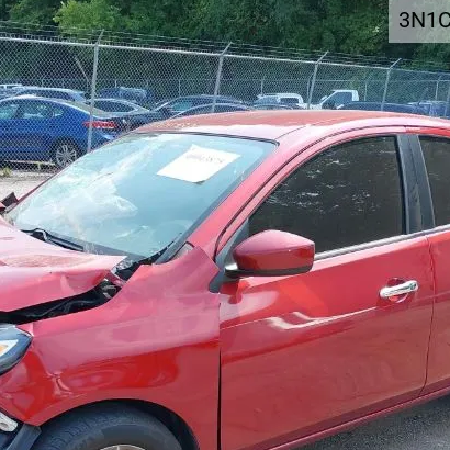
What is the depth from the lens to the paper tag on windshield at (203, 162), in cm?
368.0
